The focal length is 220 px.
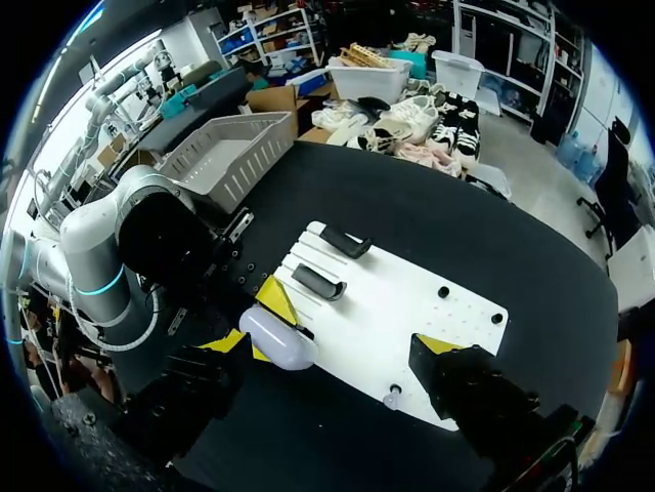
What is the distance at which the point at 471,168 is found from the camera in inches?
24.08

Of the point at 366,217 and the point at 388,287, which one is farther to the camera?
the point at 366,217

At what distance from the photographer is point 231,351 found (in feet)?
0.258

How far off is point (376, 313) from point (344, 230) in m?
0.126

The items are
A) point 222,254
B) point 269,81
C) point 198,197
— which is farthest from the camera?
point 269,81

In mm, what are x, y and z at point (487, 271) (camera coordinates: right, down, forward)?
(208, 18, 235)

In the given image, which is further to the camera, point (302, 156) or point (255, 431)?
point (302, 156)

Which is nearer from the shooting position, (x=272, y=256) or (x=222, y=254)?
(x=222, y=254)

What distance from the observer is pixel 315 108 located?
5.018 ft

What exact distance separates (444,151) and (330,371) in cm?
77.8

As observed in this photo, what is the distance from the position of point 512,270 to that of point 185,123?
4.880 feet

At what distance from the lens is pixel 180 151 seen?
44.6cm

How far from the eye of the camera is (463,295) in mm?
221

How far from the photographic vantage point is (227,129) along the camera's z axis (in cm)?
48.5

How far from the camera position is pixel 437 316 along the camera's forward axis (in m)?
0.219

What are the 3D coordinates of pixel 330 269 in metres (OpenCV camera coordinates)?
(-0.002, 0.015, 0.270)

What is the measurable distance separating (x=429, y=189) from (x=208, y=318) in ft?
1.308

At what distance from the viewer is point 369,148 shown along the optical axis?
665 mm

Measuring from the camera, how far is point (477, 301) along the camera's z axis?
21.4cm

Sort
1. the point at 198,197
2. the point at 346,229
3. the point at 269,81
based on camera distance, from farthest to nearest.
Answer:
the point at 269,81 > the point at 198,197 > the point at 346,229

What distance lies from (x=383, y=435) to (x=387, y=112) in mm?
949

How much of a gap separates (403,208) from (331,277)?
5.86 inches

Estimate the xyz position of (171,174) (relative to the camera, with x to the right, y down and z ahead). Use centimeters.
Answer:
(-45.2, -23.2, 45.2)
